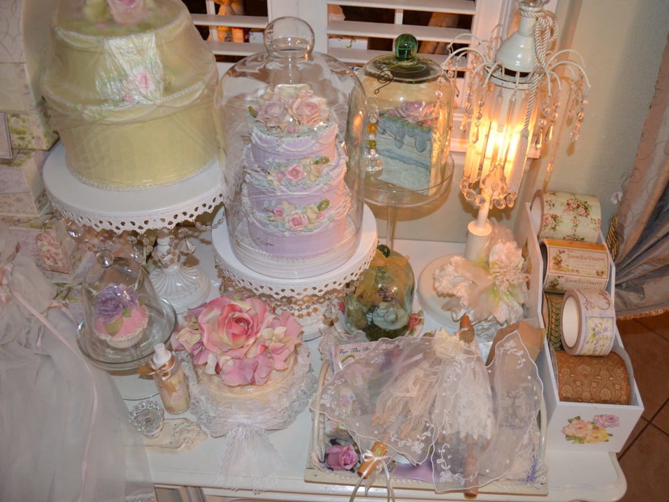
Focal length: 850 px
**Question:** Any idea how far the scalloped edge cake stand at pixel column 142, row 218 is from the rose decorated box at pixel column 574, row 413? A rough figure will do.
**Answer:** 57 cm

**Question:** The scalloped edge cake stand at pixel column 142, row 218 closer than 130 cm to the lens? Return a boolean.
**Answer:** True

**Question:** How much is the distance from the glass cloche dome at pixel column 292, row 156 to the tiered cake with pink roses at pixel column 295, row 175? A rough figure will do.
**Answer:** 2 cm

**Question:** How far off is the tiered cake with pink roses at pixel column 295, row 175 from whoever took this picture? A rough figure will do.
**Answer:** 96 cm

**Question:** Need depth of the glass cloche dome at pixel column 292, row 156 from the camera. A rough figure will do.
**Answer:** 96 cm

